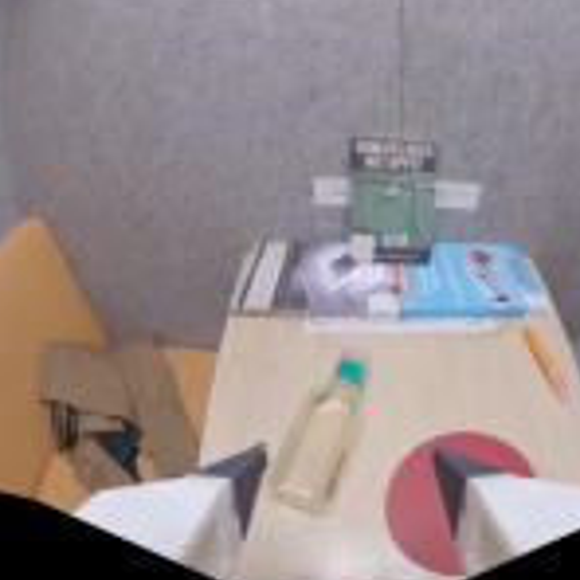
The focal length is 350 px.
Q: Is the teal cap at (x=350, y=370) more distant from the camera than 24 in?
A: No.
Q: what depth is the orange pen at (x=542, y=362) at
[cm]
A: 37.1 cm.
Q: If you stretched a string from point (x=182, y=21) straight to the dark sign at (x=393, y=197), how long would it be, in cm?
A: 48.4 cm.
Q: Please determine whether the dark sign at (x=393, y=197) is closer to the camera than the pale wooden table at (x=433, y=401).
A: No.
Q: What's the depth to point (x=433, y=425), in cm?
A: 35.3 cm.
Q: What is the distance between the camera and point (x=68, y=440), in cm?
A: 63.5 cm.
